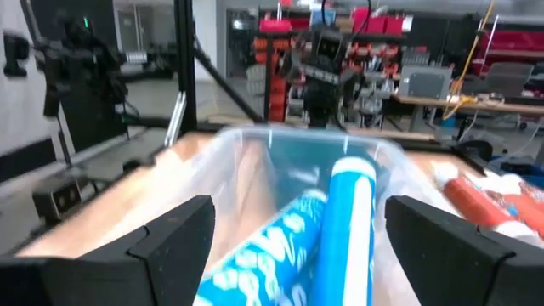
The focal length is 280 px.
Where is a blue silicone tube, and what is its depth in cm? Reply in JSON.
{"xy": [342, 284], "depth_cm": 18.1}
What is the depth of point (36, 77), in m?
2.208
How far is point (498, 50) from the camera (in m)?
3.578
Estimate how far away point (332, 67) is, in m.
0.560
